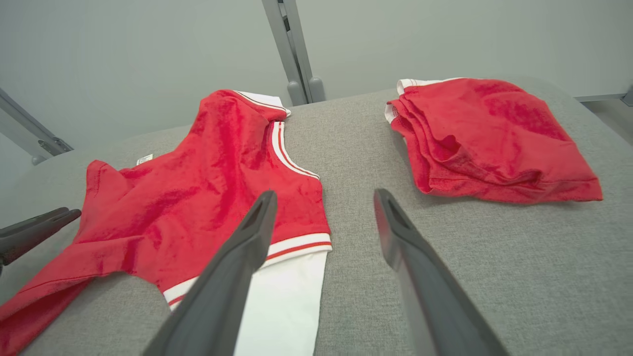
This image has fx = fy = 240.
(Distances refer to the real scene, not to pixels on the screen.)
distance point (312, 264) and point (269, 118)
Round it.
Answer:
9 inches
Which is closer to the camera if you compare point (335, 335) and point (188, 173)?
Answer:
point (335, 335)
How far away does point (585, 117) sit from the point where this was shot? Round it.
Answer:
12 inches
Estimate the camera's range to point (269, 118). Round it.
Answer:
15 inches
How far would I have to move to get from point (203, 292) to point (335, 335) in a straight line? Round it.
Answer:
6 inches
Could you estimate how far point (229, 141) is from the camera? Round it.
Answer:
13 inches
Point (203, 292) or point (312, 264), farther from camera?
Answer:
point (312, 264)
Determine the distance from point (229, 141) to point (188, 173). Round it.
Answer:
3 inches
